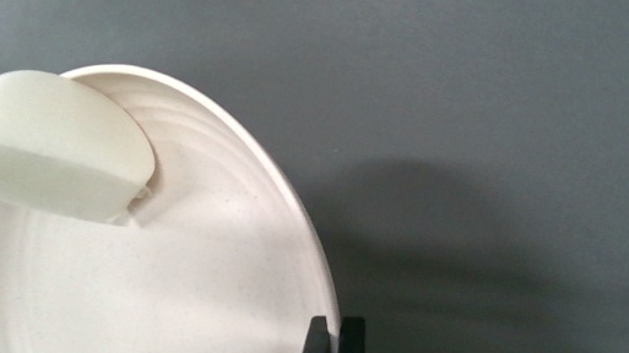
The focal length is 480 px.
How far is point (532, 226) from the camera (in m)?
0.230
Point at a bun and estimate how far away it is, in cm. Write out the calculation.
Location: (54, 146)
Endpoints: (43, 212), (72, 81)
Size in pixels = √((72 − 43)² + (212 − 81)²) = 134 px
Actual size ≈ 4.9 cm
Depth = focal length × actual size / size in pixels = 480 × 4.9 / 134 = 17.6 cm
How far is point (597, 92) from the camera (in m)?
0.210
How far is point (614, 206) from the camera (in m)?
0.212
